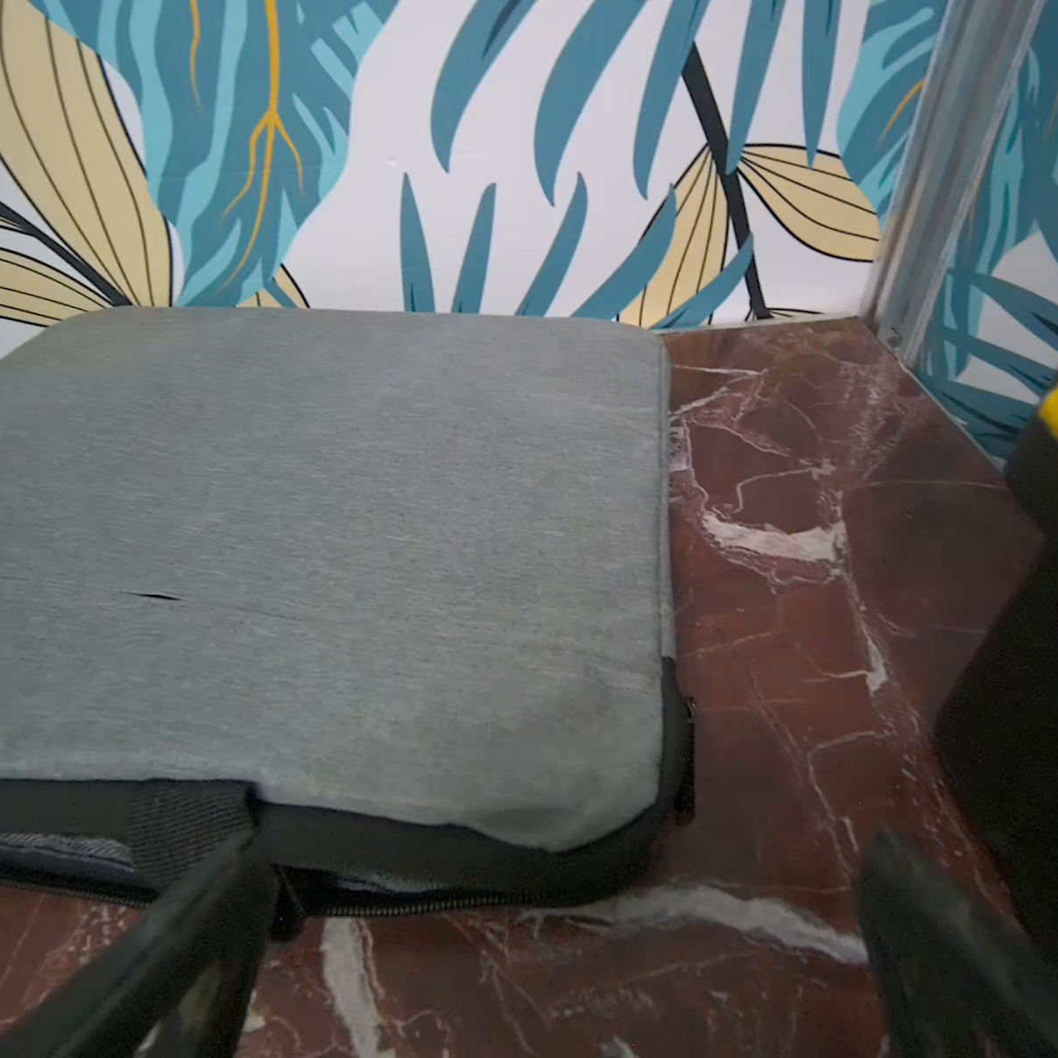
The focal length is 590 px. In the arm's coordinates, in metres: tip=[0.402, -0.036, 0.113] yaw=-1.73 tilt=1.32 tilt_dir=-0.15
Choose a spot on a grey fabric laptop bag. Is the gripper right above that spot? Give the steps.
Grey fabric laptop bag: pixel (249, 567)
Spot straight below the gripper: (577, 1021)
Error right in the picture ≈ -0.126 m
Error up in the picture ≈ 0.126 m
Picture right, in the arm's axes = (cos(yaw), sin(yaw)) = (cos(-1.73), sin(-1.73)) = (-0.159, -0.987)
Picture up, in the arm's axes = (-sin(yaw), cos(yaw)) = (0.987, -0.159)
Move = error right × picture right + error up × picture up = -0.126 × (-0.159, -0.987) + 0.126 × (0.987, -0.159) = (0.144, 0.104) m
New position = tip + move = (0.402, -0.036) + (0.144, 0.104) = (0.546, 0.068) m
Length of the move = √(0.144² + 0.104²) = 0.178 m
Lined up (within 0.02 m)? 0.178 ≥ 0.02, so no
